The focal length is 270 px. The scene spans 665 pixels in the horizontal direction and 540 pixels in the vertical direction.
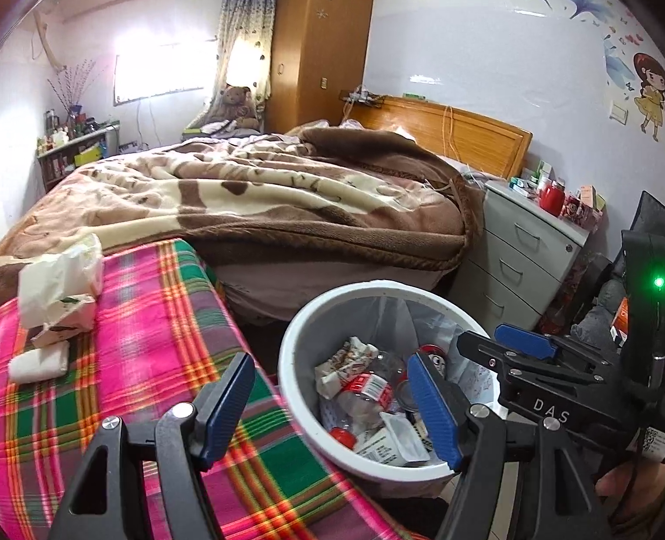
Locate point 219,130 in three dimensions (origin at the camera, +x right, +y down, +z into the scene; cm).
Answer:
(-93.4, -118.3, 190.3)

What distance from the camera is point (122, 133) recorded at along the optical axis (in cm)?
165.1

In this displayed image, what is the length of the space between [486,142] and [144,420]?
1.464 meters

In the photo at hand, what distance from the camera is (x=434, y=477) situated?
0.148 meters

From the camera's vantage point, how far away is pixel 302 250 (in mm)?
519

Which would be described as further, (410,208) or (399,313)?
(410,208)

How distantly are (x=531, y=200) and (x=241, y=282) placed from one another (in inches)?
35.23

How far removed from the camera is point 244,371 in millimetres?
102

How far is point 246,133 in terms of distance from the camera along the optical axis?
2017 millimetres

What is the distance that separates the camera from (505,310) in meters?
0.821

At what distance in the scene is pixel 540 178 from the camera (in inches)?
33.76

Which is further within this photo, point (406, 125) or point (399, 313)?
point (406, 125)

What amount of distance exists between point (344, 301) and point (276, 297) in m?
0.243

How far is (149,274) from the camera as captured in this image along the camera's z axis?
30.7cm

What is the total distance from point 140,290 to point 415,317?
36.1 cm

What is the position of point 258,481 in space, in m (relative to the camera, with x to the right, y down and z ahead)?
(-0.053, 0.149, 0.143)

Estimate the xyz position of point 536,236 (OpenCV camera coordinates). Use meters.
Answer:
(0.639, -0.116, 0.668)

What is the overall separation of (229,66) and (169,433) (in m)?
2.714

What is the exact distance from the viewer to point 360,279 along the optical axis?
0.609 m

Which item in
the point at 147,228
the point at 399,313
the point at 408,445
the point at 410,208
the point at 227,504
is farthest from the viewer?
the point at 410,208

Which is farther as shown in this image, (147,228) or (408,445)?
(147,228)

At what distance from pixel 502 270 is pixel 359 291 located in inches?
28.98

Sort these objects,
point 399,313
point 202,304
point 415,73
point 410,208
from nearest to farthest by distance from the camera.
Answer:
point 202,304
point 399,313
point 410,208
point 415,73
